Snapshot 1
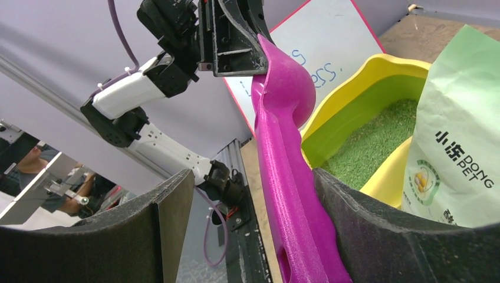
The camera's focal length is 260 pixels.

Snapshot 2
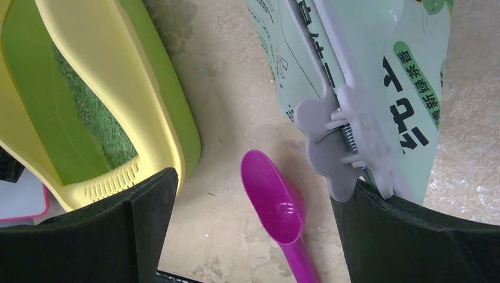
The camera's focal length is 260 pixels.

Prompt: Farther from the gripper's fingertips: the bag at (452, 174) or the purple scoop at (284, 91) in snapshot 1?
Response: The bag

